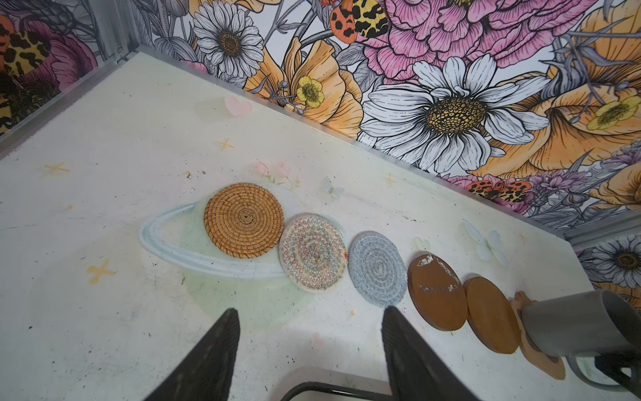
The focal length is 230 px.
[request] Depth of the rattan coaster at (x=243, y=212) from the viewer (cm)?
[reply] 32.1 centimetres
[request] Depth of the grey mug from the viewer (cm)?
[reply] 34.9 centimetres
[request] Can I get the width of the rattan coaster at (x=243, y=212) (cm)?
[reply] 10.5 centimetres
